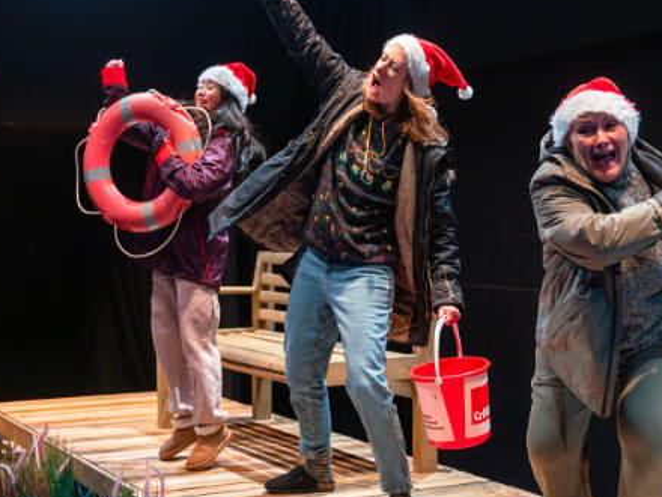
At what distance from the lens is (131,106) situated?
12.7 ft

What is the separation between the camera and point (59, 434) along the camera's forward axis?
4.41 meters

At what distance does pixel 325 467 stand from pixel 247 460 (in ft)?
2.15

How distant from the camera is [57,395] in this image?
6138 mm

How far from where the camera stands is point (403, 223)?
292cm

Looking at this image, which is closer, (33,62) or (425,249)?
(425,249)

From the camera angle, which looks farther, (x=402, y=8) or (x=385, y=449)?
(x=402, y=8)

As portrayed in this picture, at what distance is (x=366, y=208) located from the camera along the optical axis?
296 cm

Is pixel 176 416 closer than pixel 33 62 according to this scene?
Yes

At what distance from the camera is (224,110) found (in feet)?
12.6

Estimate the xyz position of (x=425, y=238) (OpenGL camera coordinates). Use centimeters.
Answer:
(27, 3, -293)

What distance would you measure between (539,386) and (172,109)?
1.93 metres

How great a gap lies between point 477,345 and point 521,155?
0.99 meters

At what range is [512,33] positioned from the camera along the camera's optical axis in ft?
15.1

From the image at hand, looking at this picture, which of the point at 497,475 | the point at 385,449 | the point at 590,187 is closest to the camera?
the point at 590,187

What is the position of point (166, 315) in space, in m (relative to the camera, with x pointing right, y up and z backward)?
(-0.62, -0.25, -3.82)

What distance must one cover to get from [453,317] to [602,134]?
73 centimetres

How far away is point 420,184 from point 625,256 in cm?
82

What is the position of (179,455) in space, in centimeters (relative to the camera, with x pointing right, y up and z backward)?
(-60, -82, -403)

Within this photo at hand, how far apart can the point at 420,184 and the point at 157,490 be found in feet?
4.46

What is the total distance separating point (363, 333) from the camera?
2.87 meters

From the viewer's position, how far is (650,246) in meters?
2.26

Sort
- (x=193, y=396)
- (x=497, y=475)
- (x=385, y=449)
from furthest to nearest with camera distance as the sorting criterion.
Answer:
1. (x=497, y=475)
2. (x=193, y=396)
3. (x=385, y=449)
